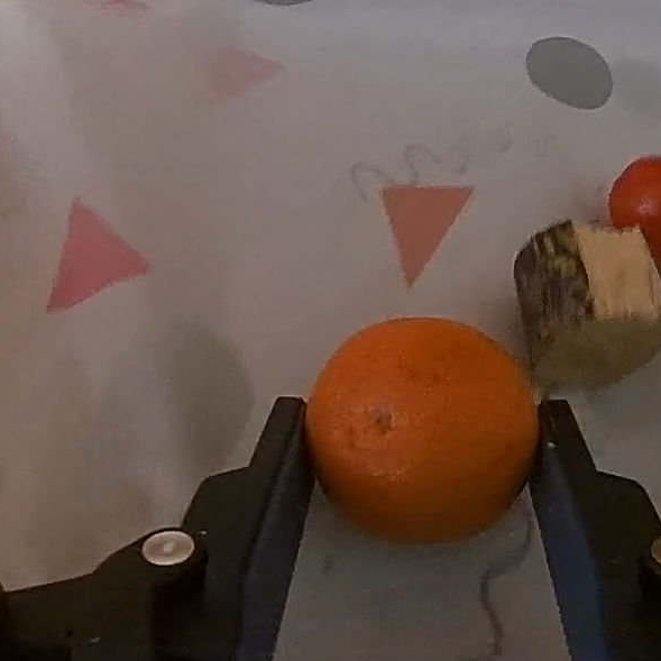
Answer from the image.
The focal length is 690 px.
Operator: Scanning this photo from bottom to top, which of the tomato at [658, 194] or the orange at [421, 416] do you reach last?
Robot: The tomato.
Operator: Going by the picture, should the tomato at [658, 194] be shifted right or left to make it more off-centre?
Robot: Right.
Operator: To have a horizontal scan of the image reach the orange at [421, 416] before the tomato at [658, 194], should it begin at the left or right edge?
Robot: Left.
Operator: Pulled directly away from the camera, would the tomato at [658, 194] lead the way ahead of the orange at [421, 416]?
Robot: Yes.
